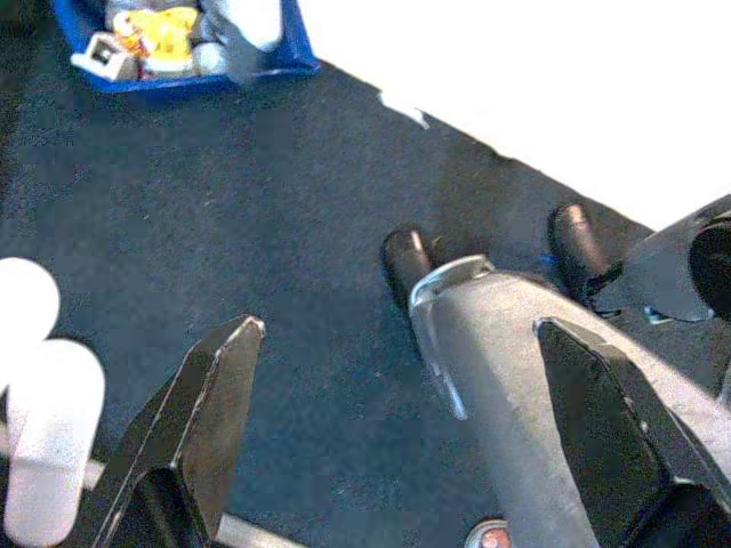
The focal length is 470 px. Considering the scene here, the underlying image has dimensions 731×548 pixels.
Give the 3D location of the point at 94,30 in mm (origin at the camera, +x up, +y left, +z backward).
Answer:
(266, 308, -520)

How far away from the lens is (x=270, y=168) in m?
0.622

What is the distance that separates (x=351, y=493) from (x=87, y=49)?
61.7 cm

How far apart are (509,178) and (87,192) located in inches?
22.43

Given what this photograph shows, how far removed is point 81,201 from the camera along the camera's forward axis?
59.4cm

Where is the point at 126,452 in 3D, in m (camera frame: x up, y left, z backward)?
(-0.028, 0.036, -0.069)

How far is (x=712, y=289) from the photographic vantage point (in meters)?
0.378

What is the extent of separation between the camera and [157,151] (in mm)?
604

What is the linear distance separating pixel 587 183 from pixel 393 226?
0.980ft

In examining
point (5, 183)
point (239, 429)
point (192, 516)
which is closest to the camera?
point (192, 516)

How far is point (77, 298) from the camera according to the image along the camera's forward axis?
0.591m

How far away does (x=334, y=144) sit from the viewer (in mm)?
633

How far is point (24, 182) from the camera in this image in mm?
585

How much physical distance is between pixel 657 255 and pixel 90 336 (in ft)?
2.162

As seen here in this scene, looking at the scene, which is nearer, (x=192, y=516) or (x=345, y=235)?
(x=192, y=516)

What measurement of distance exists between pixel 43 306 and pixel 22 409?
129mm

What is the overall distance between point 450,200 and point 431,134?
96mm

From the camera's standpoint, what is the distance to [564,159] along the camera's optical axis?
26.77 inches

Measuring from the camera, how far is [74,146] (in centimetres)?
59.2

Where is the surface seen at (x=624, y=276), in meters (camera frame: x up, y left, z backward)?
(-0.011, -0.294, -0.533)

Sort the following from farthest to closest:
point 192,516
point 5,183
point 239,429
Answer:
point 5,183 > point 239,429 > point 192,516

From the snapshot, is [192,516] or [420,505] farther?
[420,505]

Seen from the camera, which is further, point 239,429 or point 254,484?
point 254,484
